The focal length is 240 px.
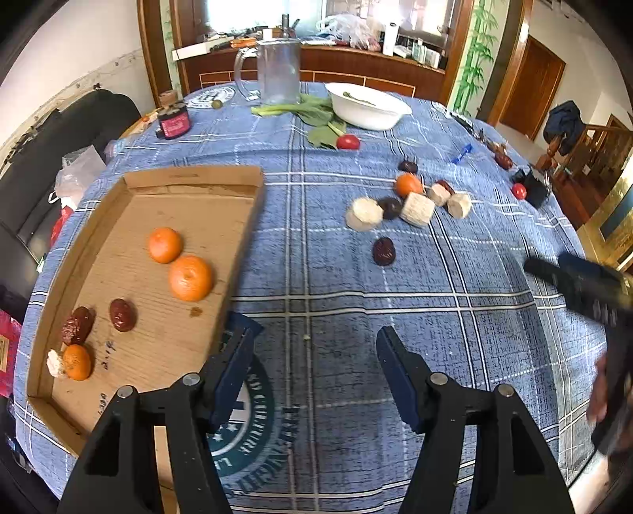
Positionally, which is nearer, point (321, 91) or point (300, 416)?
point (300, 416)

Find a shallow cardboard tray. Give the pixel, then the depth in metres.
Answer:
(190, 174), 0.230 metres

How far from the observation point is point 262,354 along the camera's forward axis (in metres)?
0.166

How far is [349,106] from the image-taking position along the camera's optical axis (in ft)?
1.030

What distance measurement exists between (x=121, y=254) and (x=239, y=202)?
14.8 cm

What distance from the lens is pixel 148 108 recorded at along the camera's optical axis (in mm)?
957

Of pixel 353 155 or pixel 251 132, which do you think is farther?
pixel 251 132

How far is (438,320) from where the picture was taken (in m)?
0.187

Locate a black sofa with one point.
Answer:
[24, 178]

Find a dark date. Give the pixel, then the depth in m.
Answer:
(384,251), 0.207 m

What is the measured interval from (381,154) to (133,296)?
0.336m

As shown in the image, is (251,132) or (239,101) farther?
(239,101)

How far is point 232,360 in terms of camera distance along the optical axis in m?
0.085

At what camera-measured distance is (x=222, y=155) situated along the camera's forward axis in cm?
27.4

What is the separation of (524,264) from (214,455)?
37.3cm

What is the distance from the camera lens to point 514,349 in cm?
16.8

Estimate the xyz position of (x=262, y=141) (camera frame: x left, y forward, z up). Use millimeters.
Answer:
(76, 314, 181)

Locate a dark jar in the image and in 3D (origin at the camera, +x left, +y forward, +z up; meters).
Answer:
(174, 123), at (0.245, 0.317, 0.250)

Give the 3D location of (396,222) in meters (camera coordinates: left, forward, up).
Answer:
(-0.085, 0.243, 0.046)

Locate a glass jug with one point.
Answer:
(277, 71)

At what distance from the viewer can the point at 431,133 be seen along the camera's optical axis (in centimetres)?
38.3

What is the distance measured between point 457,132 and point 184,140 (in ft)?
1.789
